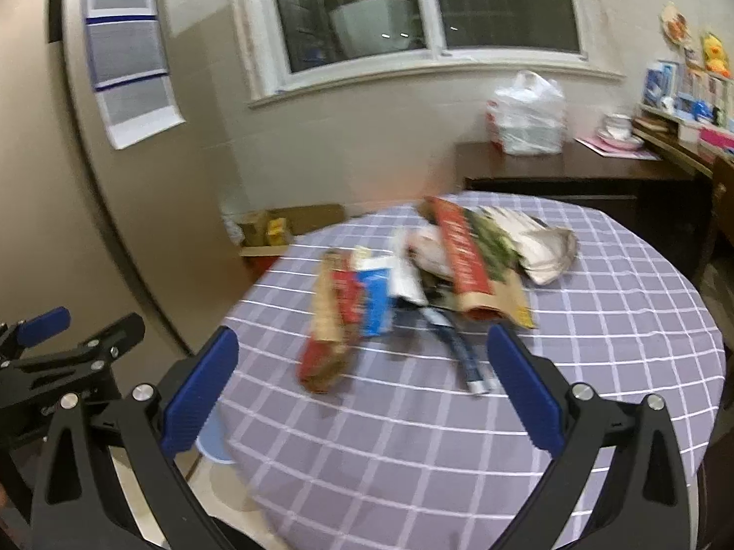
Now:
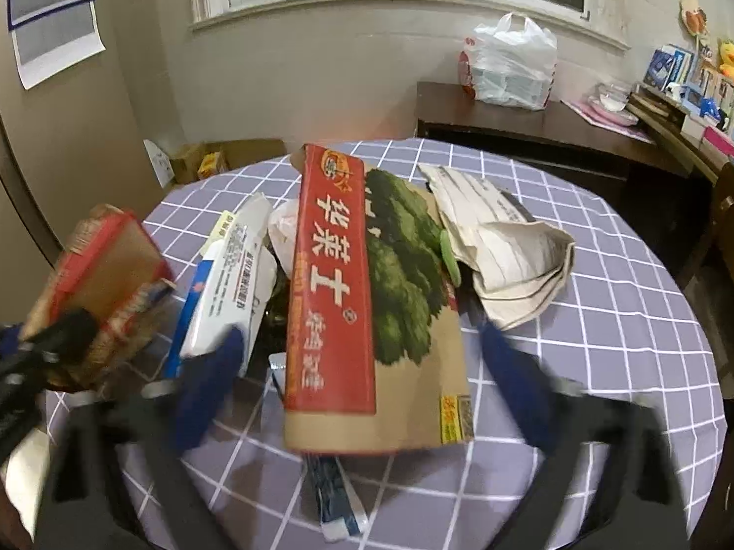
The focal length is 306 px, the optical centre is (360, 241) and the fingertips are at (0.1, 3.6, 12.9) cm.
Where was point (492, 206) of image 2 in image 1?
[525, 224]
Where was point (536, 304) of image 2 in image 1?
[558, 271]
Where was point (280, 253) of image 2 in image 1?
[426, 252]
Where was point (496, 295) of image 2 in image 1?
[534, 267]
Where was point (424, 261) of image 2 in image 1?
[496, 249]
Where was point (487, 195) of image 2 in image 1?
[522, 219]
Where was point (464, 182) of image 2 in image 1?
[508, 213]
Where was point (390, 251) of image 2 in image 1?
[482, 243]
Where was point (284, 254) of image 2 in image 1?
[430, 251]
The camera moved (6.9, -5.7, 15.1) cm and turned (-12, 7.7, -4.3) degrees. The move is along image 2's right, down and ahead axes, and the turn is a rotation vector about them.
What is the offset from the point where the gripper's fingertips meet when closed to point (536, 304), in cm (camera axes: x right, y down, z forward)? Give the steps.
Same point in image 1: (558, 271)
Lens distortion: noticeable, but triangulation still works here
Without the rotation = (558, 271) rotated by (12, -7.7, 4.3) degrees = (503, 219)
Parallax in y = 219 − 304 = -85 px
Pixels from centre = 219 − 241 = -22 px
Depth = (focal length × move down − pixels from centre × move ahead) ÷ parallax = (306 × (-5.7) − (-22) × 15.1) ÷ (-85) = (-1744.2 − (-332.2)) ÷ (-85) = -1412 ÷ (-85) = 16.6 cm
Right of the camera ≈ 11.0 cm
Down from the camera ≈ 3.9 cm
Offset = (right, down, depth) − fingertips = (11.0, 3.9, 16.6) − (0.1, 3.6, 12.9) = (10.9, 0.3, 3.7) cm
Between the fingers? no
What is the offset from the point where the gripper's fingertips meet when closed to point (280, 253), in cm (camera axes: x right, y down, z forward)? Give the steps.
Same point in image 1: (426, 252)
Lens distortion: small
Without the rotation = (426, 252) rotated by (12, -7.7, 4.3) degrees = (386, 191)
Parallax in x = 386 − 280 = 106 px
Pixels from centre = 386 − 360 = 26 px
Depth = (focal length × move right − pixels from centre × move ahead) ÷ parallax = (306 × 6.9 − 26 × 15.1) ÷ 106 = (2111.4 − 392.6) ÷ 106 = 1718.8 ÷ 106 = 16.2 cm
Right of the camera = (x − centre x) × depth ÷ focal length = (280 − 360) × 16.2 ÷ 306 = -4.2 cm
Down from the camera = (y − centre y) × depth ÷ focal length = (253 − 241) × 16.2 ÷ 306 = 0.6 cm
Offset = (right, down, depth) − fingertips = (-4.2, 0.6, 16.2) − (0.1, 3.6, 12.9) = (-4.3, -3.0, 3.3) cm
Between the fingers? no
